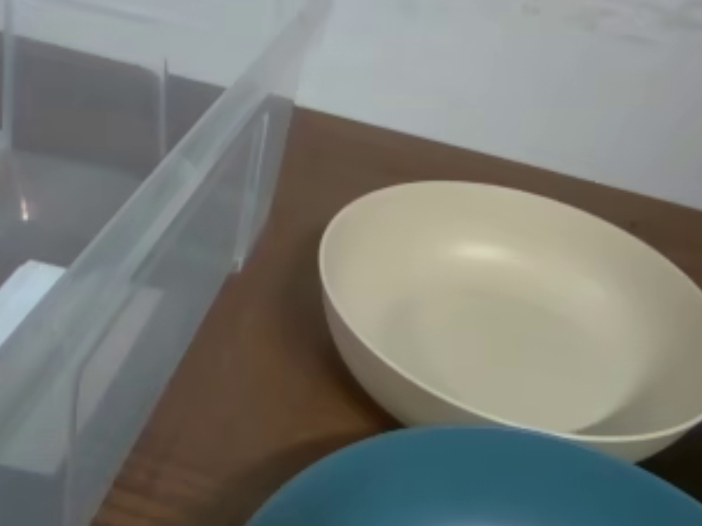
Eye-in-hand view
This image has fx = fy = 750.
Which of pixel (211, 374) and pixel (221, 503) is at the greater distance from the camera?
pixel (211, 374)
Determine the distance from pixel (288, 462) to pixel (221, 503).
3.5 cm
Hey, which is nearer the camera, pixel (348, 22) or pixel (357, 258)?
pixel (357, 258)
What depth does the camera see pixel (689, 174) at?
58.2 cm
